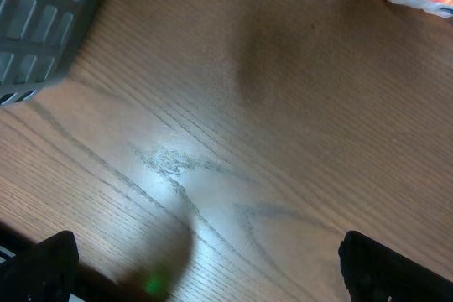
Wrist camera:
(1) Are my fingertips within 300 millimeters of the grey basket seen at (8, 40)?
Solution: yes
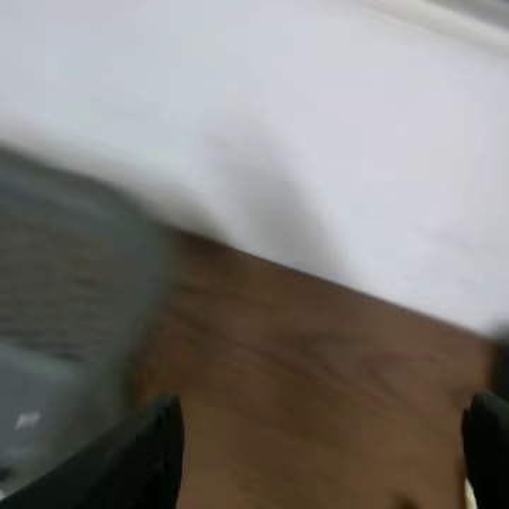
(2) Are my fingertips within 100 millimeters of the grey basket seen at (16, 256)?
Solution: no
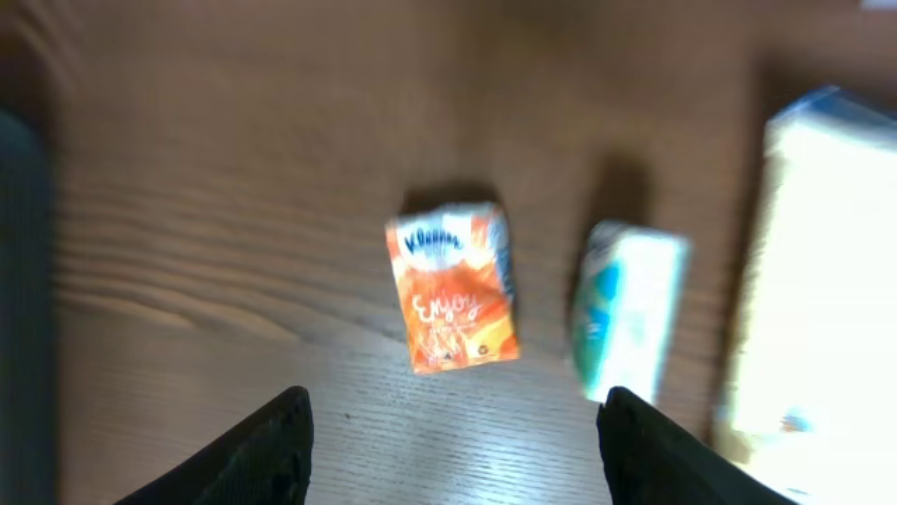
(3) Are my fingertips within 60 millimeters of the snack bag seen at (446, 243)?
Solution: no
